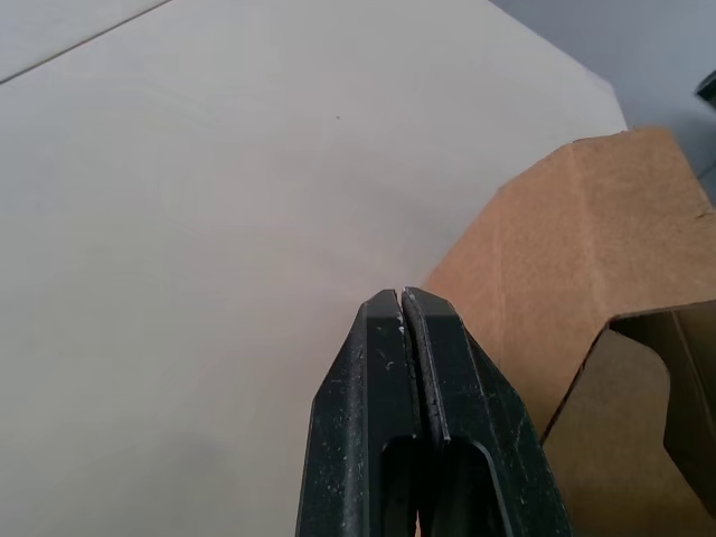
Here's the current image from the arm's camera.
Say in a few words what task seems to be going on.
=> Possibly handling or reaching into a box
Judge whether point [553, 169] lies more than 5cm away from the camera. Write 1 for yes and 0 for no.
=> 1
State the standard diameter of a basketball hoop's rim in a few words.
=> 18 inches (about 46 cm)
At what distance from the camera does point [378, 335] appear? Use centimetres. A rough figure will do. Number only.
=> 7
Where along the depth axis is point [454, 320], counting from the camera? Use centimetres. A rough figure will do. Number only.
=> 7
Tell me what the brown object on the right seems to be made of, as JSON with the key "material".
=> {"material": "cardboard"}
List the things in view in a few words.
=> Black gripper jaws, open cardboard box, pale flat surface
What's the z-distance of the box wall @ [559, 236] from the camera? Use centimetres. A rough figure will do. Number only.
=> 10
